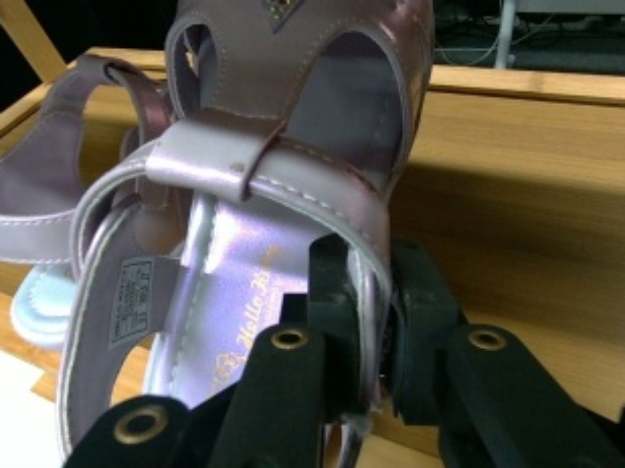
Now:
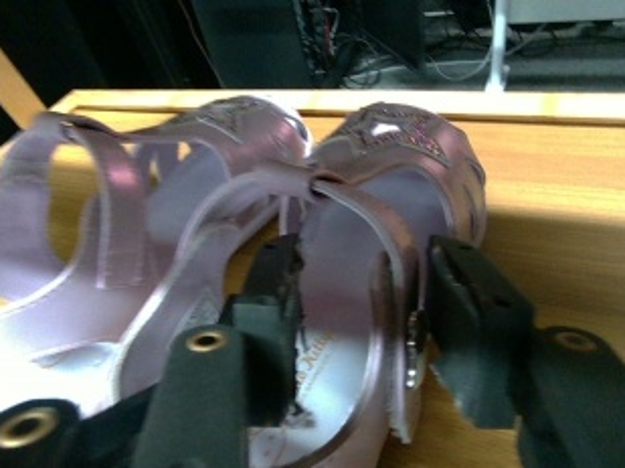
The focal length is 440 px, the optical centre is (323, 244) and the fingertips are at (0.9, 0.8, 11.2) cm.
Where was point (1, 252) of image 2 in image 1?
[41, 181]
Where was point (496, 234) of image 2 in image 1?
[474, 190]
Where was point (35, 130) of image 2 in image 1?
[78, 70]
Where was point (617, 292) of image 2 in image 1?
[577, 243]
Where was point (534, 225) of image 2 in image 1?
[511, 185]
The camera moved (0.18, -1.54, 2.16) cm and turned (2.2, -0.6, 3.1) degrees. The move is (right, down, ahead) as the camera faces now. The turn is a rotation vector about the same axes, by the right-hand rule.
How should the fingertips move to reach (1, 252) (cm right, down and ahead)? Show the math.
Match in image 1: (41, 181)
Lens distortion: small
With the camera's turn undone = (41, 181) rotated by (-2.2, 0.6, -3.1) degrees = (46, 214)
Shift in x = 46 - 1 = 45 px
Pixels from centre = 46 - 323 = -277 px
Depth = (focal length * move right - pixels from centre * move ahead) / shift = (440 * 0.18 - (-277) * 2.16) / 45 = (79.2 - (-598.32)) / 45 = 677.52 / 45 = 15.1 cm
Right of the camera = (x - centre x) * depth / focal length = (1 - 323) * 15.1 / 440 = -11.1 cm
Down from the camera = (y - centre y) * depth / focal length = (252 - 244) * 15.1 / 440 = 0.3 cm
From the fingertips = (right, down, depth) - fingertips = (-11.1, 0.3, 15.1) - (0.9, 0.8, 11.2) = (-12.0, -0.5, 3.9) cm
Between the fingers? no
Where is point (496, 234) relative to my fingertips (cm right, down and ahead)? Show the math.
Match in image 1: (474, 190)
Lens distortion: small
With the camera's turn undone = (474, 190) rotated by (-2.2, 0.6, -3.1) degrees = (476, 199)
Shift in y = 199 - 234 = -35 px
Pixels from centre = 199 - 244 = -45 px
Depth = (focal length * move down - pixels from centre * move ahead) / shift = (440 * (-1.54) - (-45) * 2.16) / (-35) = (-677.6 - (-97.2)) / (-35) = -580.4 / (-35) = 16.6 cm
Right of the camera = (x - centre x) * depth / focal length = (496 - 323) * 16.6 / 440 = 6.5 cm
Down from the camera = (y - centre y) * depth / focal length = (234 - 244) * 16.6 / 440 = -0.4 cm
From the fingertips = (right, down, depth) - fingertips = (6.5, -0.4, 16.6) - (0.9, 0.8, 11.2) = (5.6, -1.2, 5.4) cm
Between the fingers? no
